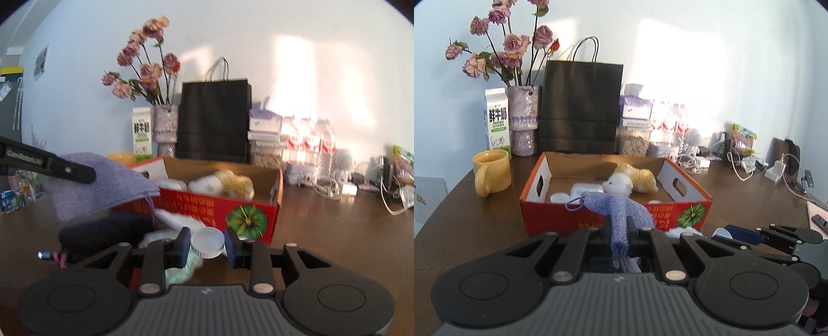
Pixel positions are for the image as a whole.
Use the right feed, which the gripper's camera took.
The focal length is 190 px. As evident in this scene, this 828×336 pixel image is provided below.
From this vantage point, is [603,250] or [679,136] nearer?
[603,250]

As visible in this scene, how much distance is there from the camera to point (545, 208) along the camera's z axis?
0.263 meters

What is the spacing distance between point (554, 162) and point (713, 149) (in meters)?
0.752

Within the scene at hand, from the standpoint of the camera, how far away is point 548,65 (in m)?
0.517

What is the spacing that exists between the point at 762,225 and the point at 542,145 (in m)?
0.700

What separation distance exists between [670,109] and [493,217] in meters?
0.713

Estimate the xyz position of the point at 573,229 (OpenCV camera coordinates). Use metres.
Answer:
(-0.073, 0.090, 0.290)

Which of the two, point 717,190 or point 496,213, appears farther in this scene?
point 717,190

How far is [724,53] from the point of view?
0.694 meters

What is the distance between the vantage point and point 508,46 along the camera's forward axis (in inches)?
14.53

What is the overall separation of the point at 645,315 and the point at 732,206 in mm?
512

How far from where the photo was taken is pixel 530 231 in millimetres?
279

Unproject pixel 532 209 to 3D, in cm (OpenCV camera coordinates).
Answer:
(-12.8, 5.4, 26.1)

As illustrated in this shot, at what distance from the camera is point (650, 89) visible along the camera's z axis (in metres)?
0.713

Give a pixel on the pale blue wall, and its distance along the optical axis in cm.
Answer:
[685,65], 69.5 cm

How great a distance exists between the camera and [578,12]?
52.8 centimetres

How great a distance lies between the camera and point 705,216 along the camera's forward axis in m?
0.339

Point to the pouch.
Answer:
[621,209]

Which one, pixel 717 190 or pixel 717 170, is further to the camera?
pixel 717 170
